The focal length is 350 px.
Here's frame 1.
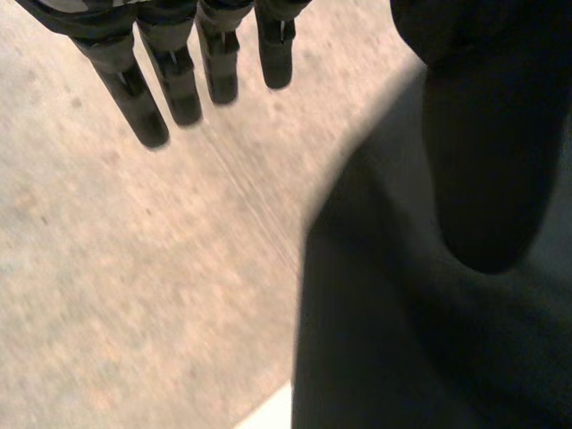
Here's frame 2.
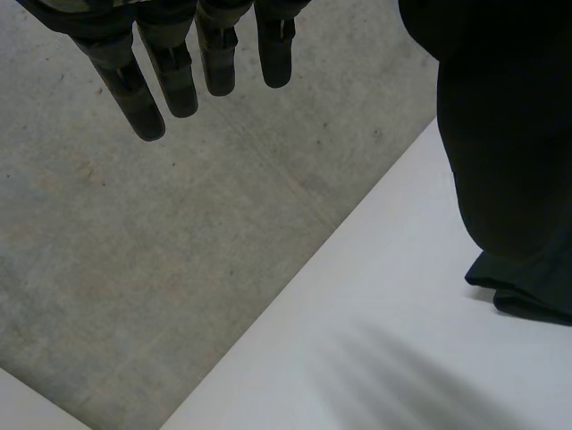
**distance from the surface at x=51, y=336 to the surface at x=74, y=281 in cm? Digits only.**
10.0

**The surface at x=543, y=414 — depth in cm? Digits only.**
26.5

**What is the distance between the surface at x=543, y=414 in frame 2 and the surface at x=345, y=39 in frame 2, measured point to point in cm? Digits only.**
69.9

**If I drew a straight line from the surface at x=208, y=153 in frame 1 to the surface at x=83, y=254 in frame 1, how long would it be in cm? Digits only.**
21.4

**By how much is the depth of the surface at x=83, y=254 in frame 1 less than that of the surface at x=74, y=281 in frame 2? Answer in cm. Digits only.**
15.3

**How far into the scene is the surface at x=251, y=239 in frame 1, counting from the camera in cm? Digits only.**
51.6

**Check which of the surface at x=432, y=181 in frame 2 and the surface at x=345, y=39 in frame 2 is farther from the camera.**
surface at x=345, y=39 in frame 2

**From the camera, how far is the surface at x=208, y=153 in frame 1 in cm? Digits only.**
50.7

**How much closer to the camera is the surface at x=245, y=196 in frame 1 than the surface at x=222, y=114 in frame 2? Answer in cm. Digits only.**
14.3

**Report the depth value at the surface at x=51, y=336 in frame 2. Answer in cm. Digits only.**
59.6

